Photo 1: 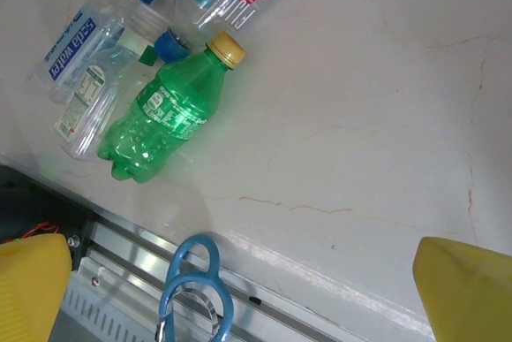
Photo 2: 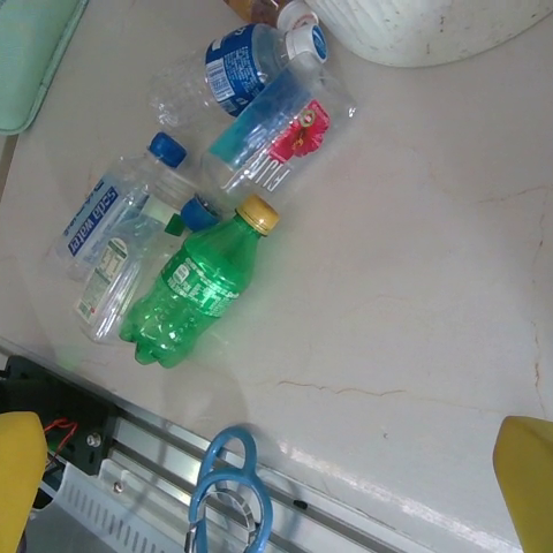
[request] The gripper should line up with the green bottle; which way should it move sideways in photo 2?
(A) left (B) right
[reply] (A)
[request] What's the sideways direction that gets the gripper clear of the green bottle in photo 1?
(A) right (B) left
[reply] (A)
